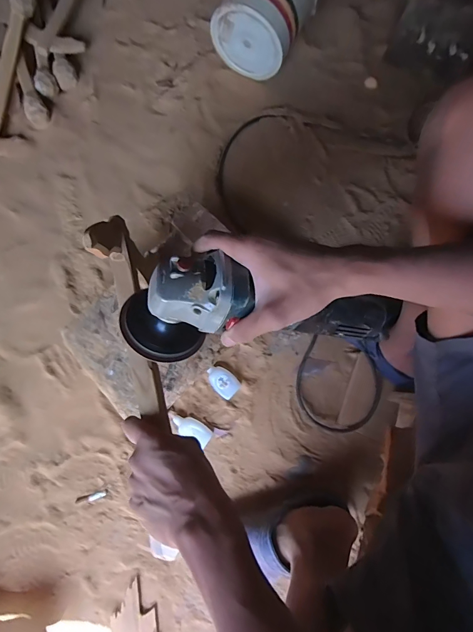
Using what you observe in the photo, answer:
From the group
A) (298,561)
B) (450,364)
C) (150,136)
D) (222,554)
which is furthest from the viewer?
(150,136)

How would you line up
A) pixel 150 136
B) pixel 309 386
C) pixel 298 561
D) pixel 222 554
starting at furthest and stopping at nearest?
pixel 150 136 → pixel 309 386 → pixel 298 561 → pixel 222 554

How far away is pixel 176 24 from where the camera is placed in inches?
34.15

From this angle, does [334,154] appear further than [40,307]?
Yes

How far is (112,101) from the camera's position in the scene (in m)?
0.841

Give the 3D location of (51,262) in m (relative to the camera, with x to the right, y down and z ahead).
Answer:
(-0.384, -0.112, 0.727)

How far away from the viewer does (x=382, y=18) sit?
2.876 ft

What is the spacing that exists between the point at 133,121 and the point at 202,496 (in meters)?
0.830

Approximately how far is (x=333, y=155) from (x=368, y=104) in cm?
16.7

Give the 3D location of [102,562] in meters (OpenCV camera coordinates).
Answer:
(-0.237, 0.435, 0.640)

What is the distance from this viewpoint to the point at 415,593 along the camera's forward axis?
35.6 cm

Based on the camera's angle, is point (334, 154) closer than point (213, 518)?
No

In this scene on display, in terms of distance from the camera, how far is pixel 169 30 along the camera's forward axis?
2.841 feet

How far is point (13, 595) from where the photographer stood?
621 mm

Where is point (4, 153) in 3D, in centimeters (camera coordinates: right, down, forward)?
(-52.8, -36.9, 78.5)

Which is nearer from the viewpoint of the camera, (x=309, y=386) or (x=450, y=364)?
(x=450, y=364)

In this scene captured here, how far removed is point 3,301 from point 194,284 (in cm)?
58.7

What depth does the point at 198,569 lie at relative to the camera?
0.985ft

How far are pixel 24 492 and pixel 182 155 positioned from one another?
763mm

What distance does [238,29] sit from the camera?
2.479 ft

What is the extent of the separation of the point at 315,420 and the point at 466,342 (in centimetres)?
34.5

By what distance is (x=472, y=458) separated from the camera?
0.360 meters

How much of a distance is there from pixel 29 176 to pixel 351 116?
75.6 cm
